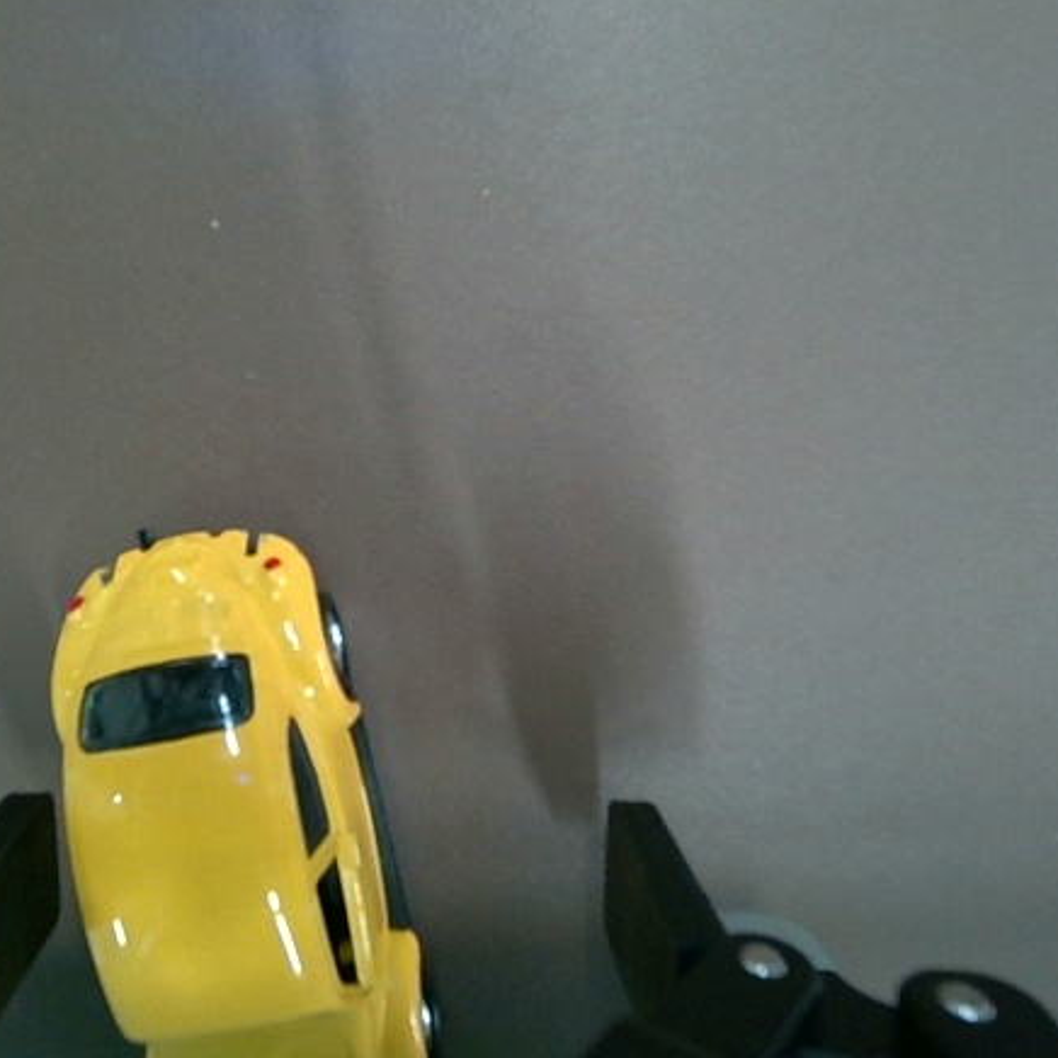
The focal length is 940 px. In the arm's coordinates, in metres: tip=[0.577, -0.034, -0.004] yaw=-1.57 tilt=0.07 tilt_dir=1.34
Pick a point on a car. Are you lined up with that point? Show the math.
Car: at (222, 804)
Spot straight below the gripper: (339, 821)
Error right in the picture ≈ -0.010 m
Error up in the picture ≈ 0.020 m
Picture right, in the arm's axes = (cos(yaw), sin(yaw)) = (cos(-1.57), sin(-1.57)) = (0.001, -1.000)
Picture up, in the arm's axes = (-sin(yaw), cos(yaw)) = (1.000, 0.001)
Move = error right × picture right + error up × picture up = -0.010 × (0.001, -1.000) + 0.020 × (1.000, 0.001) = (0.020, 0.010) m
Goal = tip + move = (0.577, -0.034) + (0.020, 0.010) = (0.597, -0.024) m
Length of the move = √(0.020² + 0.010²) = 0.022 m
Lined up (within 0.02 m)? 0.022 ≥ 0.02, so no
